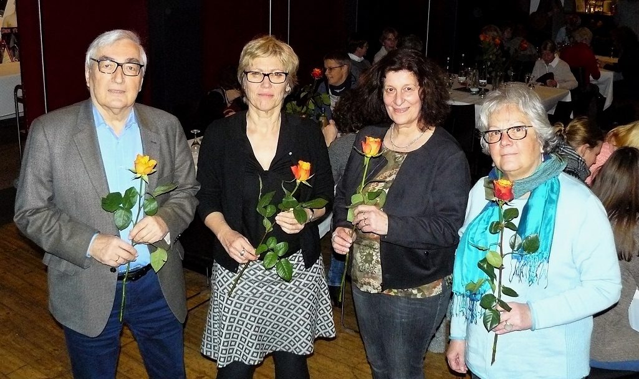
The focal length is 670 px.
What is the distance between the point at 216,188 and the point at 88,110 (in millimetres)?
526

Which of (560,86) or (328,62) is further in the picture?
(560,86)

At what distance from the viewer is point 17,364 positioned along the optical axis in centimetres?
346

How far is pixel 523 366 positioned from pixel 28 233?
5.31 feet

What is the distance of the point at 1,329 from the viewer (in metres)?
3.82

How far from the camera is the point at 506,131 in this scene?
206 centimetres

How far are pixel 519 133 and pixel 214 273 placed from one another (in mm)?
1196

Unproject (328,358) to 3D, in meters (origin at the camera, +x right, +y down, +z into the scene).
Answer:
(0.05, 0.90, 3.59)

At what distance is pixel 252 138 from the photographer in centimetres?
246

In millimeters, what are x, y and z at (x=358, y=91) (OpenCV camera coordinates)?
(152, -379, 2588)

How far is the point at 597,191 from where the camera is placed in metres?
2.56

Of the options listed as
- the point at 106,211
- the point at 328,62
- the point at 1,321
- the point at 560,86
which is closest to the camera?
the point at 106,211

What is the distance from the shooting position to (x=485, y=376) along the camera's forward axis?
6.90 feet

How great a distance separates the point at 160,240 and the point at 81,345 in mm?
458

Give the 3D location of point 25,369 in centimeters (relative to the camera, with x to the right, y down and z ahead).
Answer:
(-150, 92, 342)

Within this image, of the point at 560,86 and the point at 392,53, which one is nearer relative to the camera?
the point at 392,53

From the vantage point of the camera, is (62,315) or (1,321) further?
(1,321)

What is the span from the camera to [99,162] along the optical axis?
7.20 ft

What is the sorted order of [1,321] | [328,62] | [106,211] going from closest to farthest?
[106,211] < [1,321] < [328,62]

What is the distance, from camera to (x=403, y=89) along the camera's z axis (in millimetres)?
2305

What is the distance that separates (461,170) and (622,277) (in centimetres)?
79

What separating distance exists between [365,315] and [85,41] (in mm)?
4969

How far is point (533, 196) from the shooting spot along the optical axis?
199 cm
